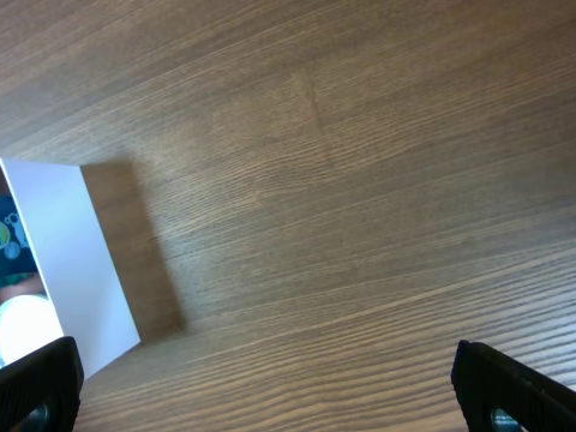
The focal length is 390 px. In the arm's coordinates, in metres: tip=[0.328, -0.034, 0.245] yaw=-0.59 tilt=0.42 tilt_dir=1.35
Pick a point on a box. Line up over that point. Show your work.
Box: at (45, 186)
Going straight down, the gripper lands at: (324, 243)
Gap right in the image ≈ -0.240 m
Gap up in the image ≈ 0.051 m
Image right, in the arm's axes = (cos(yaw), sin(yaw)) = (cos(-0.59), sin(-0.59)) = (0.831, -0.556)
Image up, in the arm's axes = (-sin(yaw), cos(yaw)) = (0.556, 0.831)
Move = gap right × image right + gap up × image up = -0.240 × (0.831, -0.556) + 0.051 × (0.556, 0.831) = (-0.171, 0.176) m
Goal = tip + move = (0.328, -0.034) + (-0.171, 0.176) = (0.157, 0.142) m
Length of the move = √((-0.171)² + 0.176²) = 0.245 m
Lined up before moving (within 0.02 m)? 0.245 ≥ 0.02, so no
